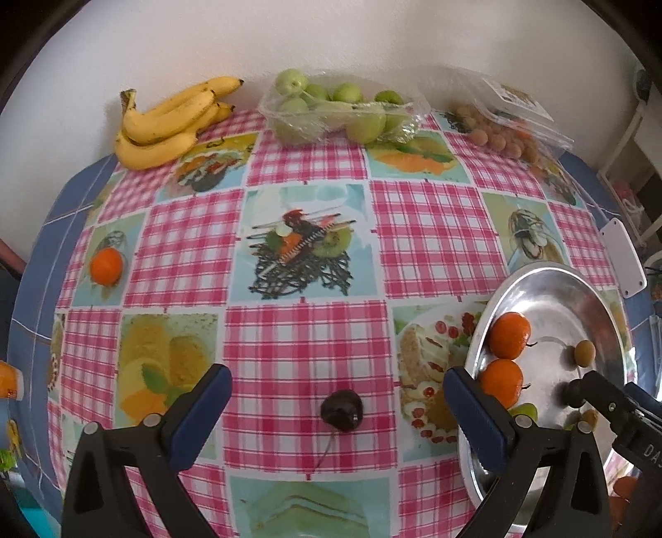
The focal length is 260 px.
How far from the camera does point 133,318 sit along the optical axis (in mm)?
183

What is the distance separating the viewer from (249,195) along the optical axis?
230 mm

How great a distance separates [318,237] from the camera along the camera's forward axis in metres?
0.212

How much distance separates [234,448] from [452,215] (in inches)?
10.78

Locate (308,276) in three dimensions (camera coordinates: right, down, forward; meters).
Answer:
(-0.021, -0.012, 0.199)

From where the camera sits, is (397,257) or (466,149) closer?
(397,257)

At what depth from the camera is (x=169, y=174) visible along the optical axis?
25.6cm

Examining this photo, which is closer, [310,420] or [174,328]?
[310,420]

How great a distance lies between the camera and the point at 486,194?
9.22 inches

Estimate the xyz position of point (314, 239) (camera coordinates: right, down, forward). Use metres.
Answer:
(-0.018, -0.044, 0.211)

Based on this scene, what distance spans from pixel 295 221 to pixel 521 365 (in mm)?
236

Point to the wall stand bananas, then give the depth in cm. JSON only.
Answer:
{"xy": [170, 124], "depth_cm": 22.8}

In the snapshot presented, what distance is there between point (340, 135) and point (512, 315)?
0.246m

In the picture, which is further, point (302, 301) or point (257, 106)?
point (257, 106)

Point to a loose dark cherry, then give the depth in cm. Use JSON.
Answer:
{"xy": [341, 411], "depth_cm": 14.4}

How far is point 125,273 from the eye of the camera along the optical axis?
0.201m

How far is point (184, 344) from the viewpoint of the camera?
17.6cm

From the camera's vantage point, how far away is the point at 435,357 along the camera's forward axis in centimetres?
17.3

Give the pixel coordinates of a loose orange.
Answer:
[106, 266]

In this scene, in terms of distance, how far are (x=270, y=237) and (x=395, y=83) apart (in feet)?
1.042

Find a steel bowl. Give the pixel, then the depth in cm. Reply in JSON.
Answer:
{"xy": [538, 277], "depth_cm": 16.8}
